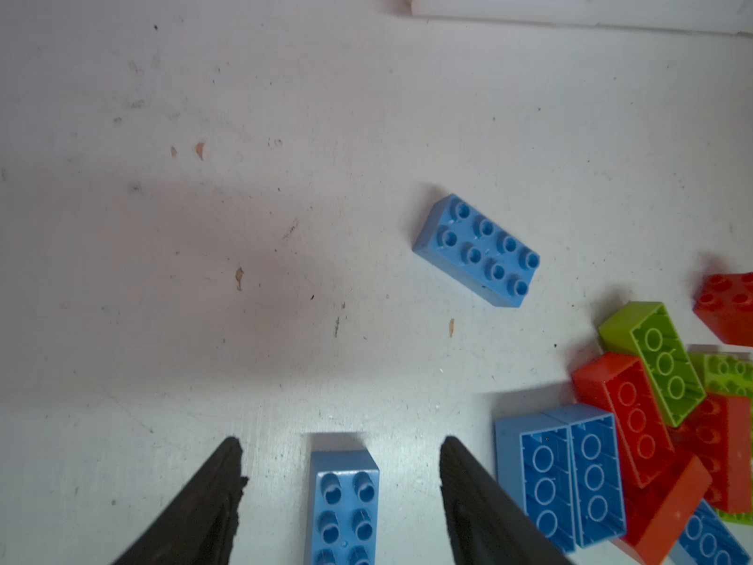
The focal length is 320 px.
### If this photo were rotated 90 degrees counterclockwise, would the blue brick at x=342, y=472 be below or above the lime green lego at x=637, y=332?
below

### Panning which way, left or right, would bring the small blue lego at x=706, y=544 through the centre of the view before it exits?
right

### Sliding the blue brick at x=342, y=472 toward the small blue lego at x=706, y=544? Push it left or right, as the camera sees it?
right

### Reading the picture upward from its lower edge, which comes last, the blue brick at x=342, y=472 or the lime green lego at x=637, y=332?
the lime green lego

